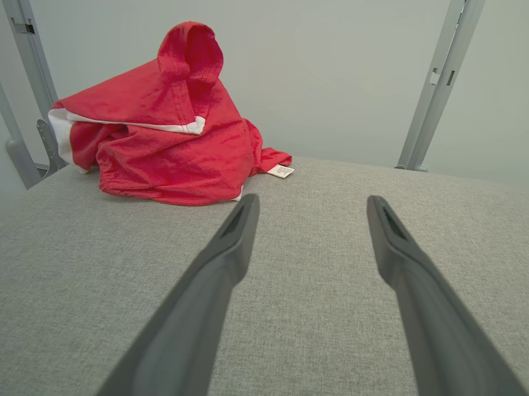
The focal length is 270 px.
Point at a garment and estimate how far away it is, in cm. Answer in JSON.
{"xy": [153, 127], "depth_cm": 29.0}
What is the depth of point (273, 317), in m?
0.21
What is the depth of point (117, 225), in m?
0.27
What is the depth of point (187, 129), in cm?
30.2
